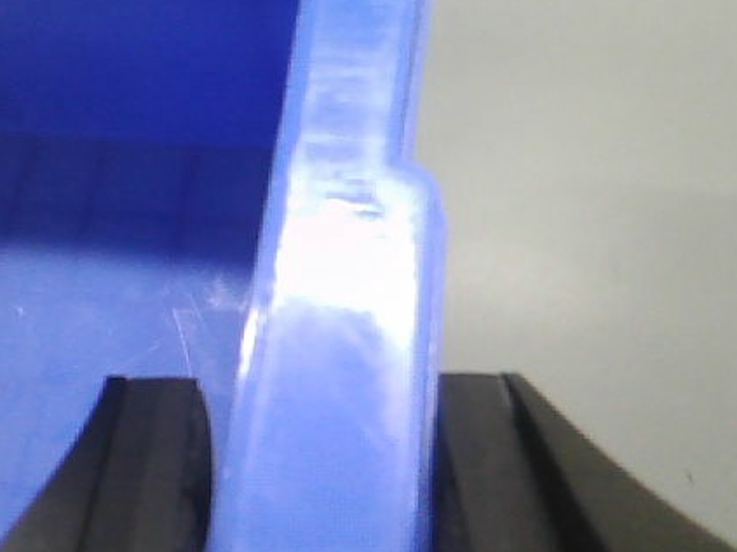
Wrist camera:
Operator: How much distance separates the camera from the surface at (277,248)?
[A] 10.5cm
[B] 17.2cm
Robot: [A]
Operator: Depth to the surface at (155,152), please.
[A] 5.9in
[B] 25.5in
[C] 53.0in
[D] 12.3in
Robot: [D]
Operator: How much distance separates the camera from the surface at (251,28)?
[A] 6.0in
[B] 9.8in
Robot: [B]
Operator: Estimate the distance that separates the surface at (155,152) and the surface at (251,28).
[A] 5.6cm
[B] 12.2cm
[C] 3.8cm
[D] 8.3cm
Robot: [D]
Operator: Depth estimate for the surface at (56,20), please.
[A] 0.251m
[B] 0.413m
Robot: [A]
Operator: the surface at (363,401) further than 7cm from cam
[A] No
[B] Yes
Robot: [B]
